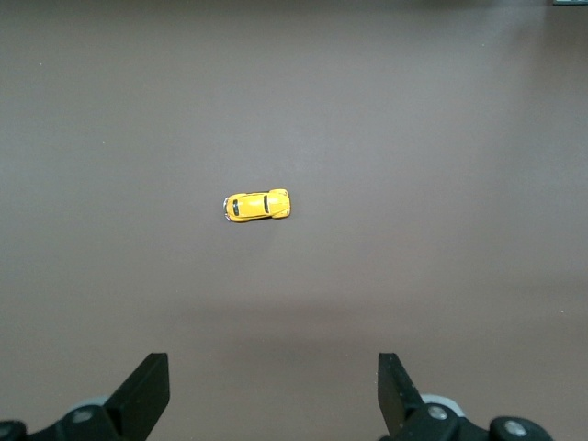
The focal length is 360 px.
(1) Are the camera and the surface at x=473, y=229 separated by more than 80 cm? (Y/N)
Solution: N
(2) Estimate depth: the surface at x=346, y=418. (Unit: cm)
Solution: 62.1 cm
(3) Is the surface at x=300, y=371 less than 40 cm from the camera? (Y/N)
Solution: N
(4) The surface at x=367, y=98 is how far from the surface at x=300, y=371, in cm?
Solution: 48.6 cm
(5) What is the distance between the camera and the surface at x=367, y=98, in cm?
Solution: 60.9 cm
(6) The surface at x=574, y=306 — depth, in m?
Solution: 0.619 m
